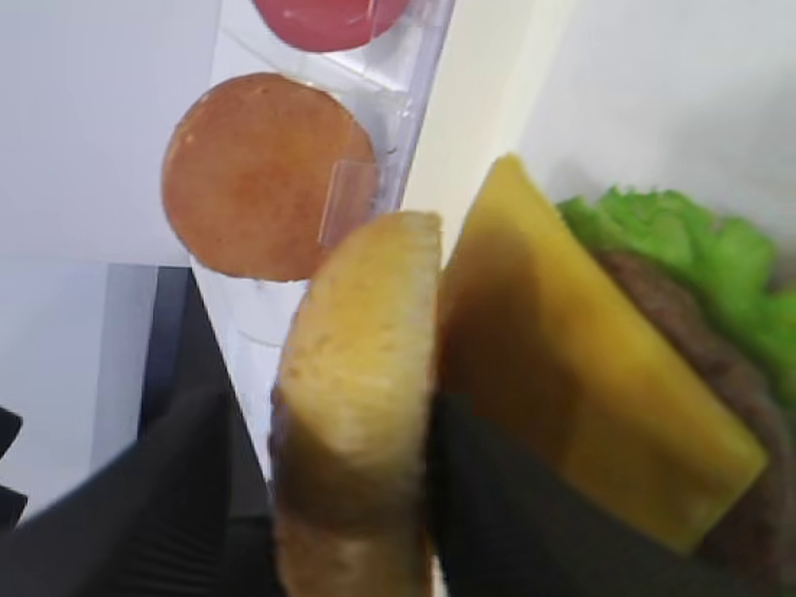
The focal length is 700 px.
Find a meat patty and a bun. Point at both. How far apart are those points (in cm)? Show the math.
Meat patty: at (711, 357), depth ≈ 11.7 cm
Bun: at (354, 503), depth ≈ 10.9 cm
Offset in the image plane ≈ 6.3 cm
Depth offset = 11.7 - 10.9 = 0.8 cm
Straight-line distance = sqrt(offset in the image plane^2 + depth offset^2) = sqrt(6.3^2 + 0.8^2) = 6.4 cm
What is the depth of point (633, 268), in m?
0.134
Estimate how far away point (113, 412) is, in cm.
104.6
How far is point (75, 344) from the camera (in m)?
1.126
